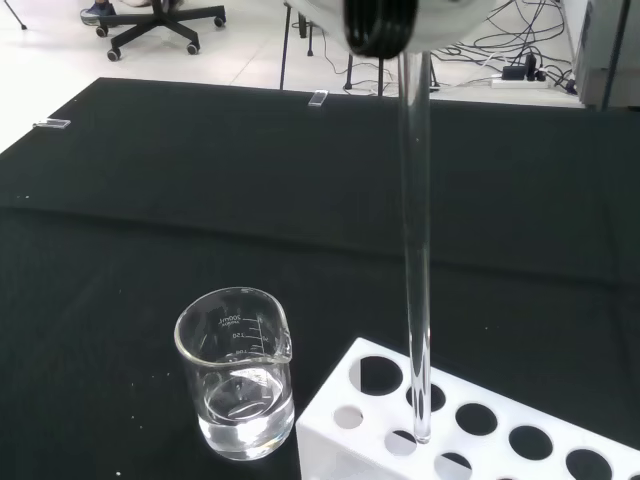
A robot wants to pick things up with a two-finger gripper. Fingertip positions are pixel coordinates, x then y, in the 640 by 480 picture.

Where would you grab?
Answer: [[165, 373], [304, 342]]

